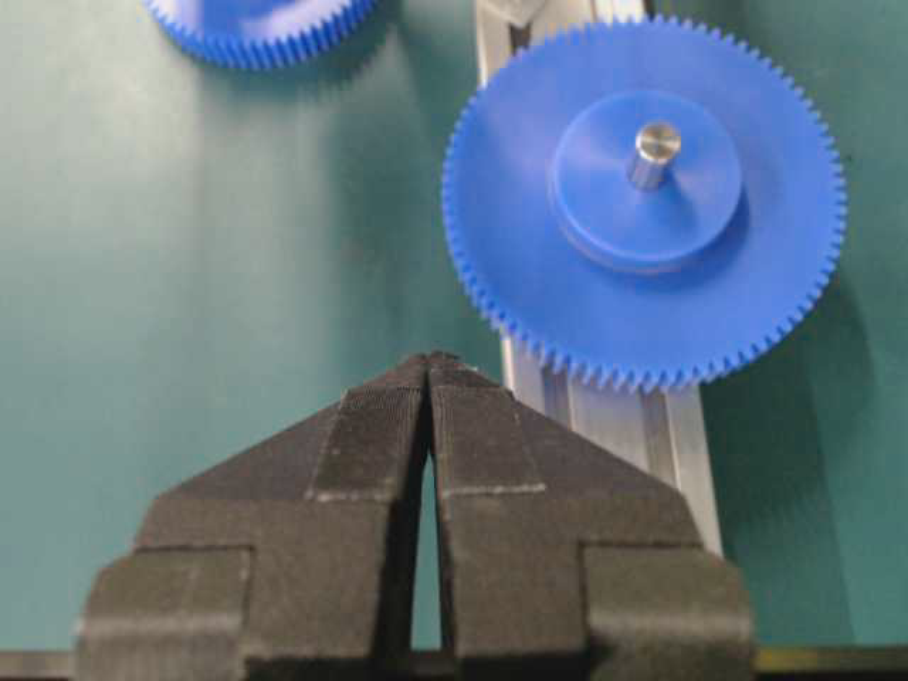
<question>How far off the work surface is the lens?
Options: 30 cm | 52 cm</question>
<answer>30 cm</answer>
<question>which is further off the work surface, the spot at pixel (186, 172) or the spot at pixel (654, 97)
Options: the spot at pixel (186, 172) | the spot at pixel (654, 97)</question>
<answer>the spot at pixel (654, 97)</answer>
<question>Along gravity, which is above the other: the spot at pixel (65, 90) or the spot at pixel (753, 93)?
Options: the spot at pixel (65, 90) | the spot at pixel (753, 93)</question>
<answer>the spot at pixel (753, 93)</answer>
